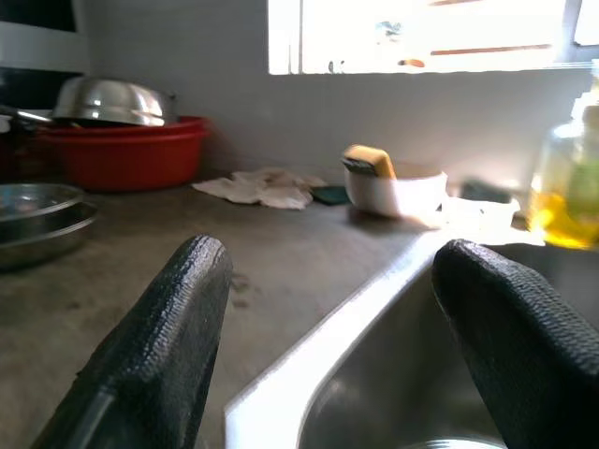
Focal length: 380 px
Q1. Distance of pixel (521,311) from the lens? Report lengths in inches.
A1. 2.6 inches

Q2. What's the range from the camera to pixel (416,218)? Report lengths in inches.
A2. 19.6 inches

Q3. Which of the two, pixel (269,14) or pixel (281,426), is further from the camera?
A3. Pixel (269,14)

Q4. From this vantage point, how far off is pixel (495,190)? Report lengths in inches.
A4. 20.6 inches

